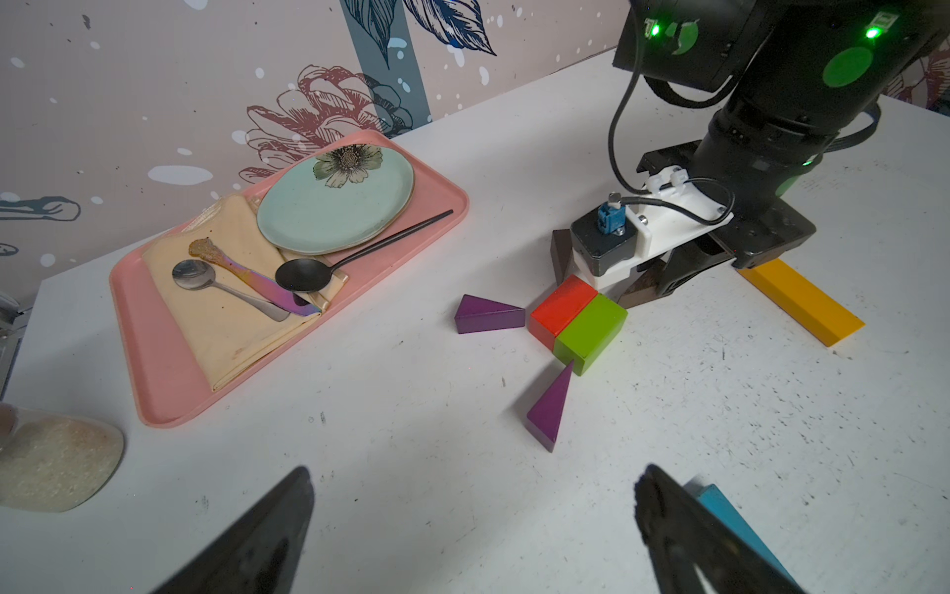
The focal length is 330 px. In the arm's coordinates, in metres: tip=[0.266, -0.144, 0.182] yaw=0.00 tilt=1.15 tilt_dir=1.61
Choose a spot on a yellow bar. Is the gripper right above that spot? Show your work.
Yellow bar: at (786, 287)
Where the gripper would land: (496, 536)
Offset right in the image ≈ 0.269 m
Offset up in the image ≈ 0.167 m
Image right, in the arm's axes = (cos(yaw), sin(yaw)) = (cos(0.00), sin(0.00)) = (1.000, 0.000)
Image up, in the arm's axes = (-sin(yaw), cos(yaw)) = (0.000, 1.000)
Move = offset right × image right + offset up × image up = 0.269 × (1.000, 0.000) + 0.167 × (0.000, 1.000) = (0.269, 0.167) m
Goal = tip + move = (0.266, -0.144) + (0.269, 0.167) = (0.535, 0.023) m
Length of the move = √(0.269² + 0.167²) = 0.317 m
Lined up (within 0.02 m)? 0.317 ≥ 0.02, so no
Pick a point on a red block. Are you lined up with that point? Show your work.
Red block: at (575, 293)
Where the gripper would land: (496, 536)
Offset right in the image ≈ 0.081 m
Offset up in the image ≈ 0.164 m
Image right, in the arm's axes = (cos(yaw), sin(yaw)) = (cos(0.00), sin(0.00)) = (1.000, 0.000)
Image up, in the arm's axes = (-sin(yaw), cos(yaw)) = (0.000, 1.000)
Move = offset right × image right + offset up × image up = 0.081 × (1.000, 0.000) + 0.164 × (0.000, 1.000) = (0.081, 0.164) m
Goal = tip + move = (0.266, -0.144) + (0.081, 0.164) = (0.347, 0.020) m
Length of the move = √(0.081² + 0.164²) = 0.183 m
Lined up (within 0.02 m)? 0.183 ≥ 0.02, so no
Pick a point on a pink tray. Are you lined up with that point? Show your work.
Pink tray: at (173, 392)
Where the gripper would land: (496, 536)
Offset right in the image ≈ -0.294 m
Offset up in the image ≈ 0.106 m
Image right, in the arm's axes = (cos(yaw), sin(yaw)) = (cos(0.00), sin(0.00)) = (1.000, 0.000)
Image up, in the arm's axes = (-sin(yaw), cos(yaw)) = (0.000, 1.000)
Move = offset right × image right + offset up × image up = -0.294 × (1.000, 0.000) + 0.106 × (0.000, 1.000) = (-0.294, 0.106) m
Goal = tip + move = (0.266, -0.144) + (-0.294, 0.106) = (-0.028, -0.038) m
Length of the move = √((-0.294)² + 0.106²) = 0.313 m
Lined up (within 0.02 m)? 0.313 ≥ 0.02, so no
